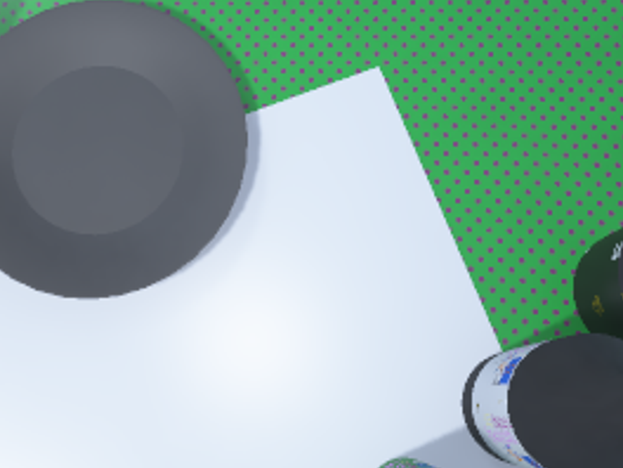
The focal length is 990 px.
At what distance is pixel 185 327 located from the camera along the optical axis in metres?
0.738

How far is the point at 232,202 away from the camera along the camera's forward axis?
0.733m

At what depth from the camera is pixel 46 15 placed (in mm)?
754

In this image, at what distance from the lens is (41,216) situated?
0.744 meters

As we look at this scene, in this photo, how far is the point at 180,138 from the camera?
75.7 centimetres

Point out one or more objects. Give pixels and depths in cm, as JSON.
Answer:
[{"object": "bottle", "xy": [586, 410], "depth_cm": 50.7}, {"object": "plate", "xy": [95, 150], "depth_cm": 75.4}]
